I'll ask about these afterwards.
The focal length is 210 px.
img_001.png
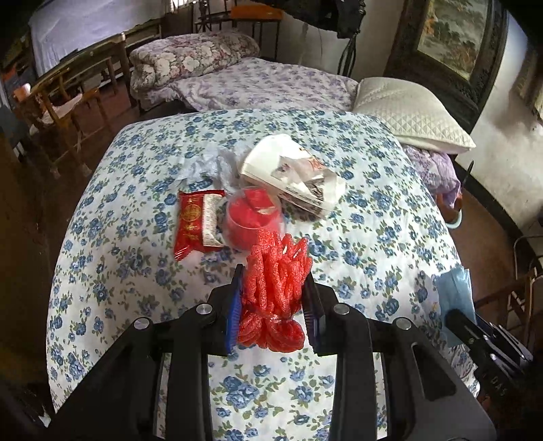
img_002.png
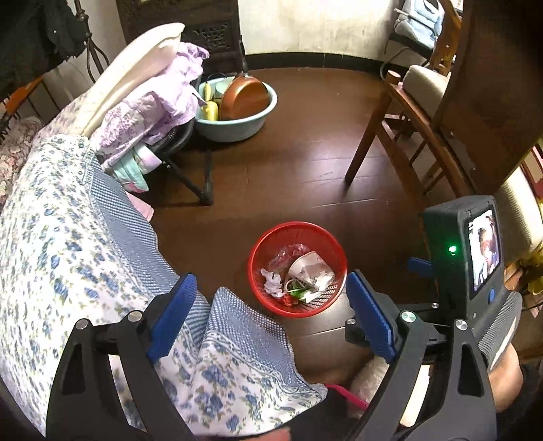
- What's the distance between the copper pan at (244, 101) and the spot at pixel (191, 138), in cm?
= 30.4
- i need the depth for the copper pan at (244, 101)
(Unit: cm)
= 68.5
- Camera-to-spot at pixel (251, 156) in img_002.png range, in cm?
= 78.3
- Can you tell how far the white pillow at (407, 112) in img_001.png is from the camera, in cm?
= 43.6
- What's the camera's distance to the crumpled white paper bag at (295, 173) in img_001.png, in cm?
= 16.7
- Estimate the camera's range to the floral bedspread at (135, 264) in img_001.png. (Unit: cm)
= 15.8
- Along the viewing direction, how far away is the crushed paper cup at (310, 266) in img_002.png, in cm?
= 46.7
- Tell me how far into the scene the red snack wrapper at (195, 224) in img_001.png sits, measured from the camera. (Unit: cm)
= 15.9
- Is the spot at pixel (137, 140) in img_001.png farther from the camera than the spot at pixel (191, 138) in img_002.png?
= No
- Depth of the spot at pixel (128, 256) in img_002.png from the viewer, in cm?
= 25.7
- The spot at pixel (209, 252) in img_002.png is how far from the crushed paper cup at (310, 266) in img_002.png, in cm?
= 32.2
